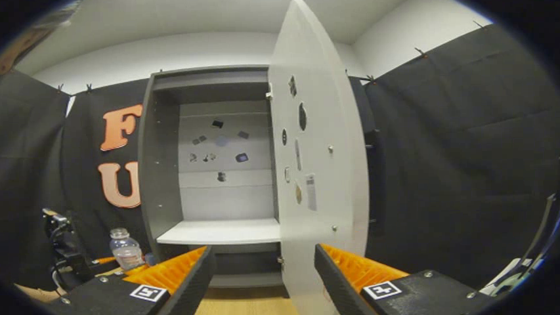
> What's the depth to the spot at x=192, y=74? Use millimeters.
Estimated at 276mm.
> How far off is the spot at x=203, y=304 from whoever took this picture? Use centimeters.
Maybe 22.3cm.
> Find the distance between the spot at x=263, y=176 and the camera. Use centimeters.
Around 36.8cm.
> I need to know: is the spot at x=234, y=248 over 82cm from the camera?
nope
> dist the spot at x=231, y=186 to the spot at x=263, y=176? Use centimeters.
Approximately 6.0cm.
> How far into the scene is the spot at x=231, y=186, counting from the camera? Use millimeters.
Its depth is about 356mm.
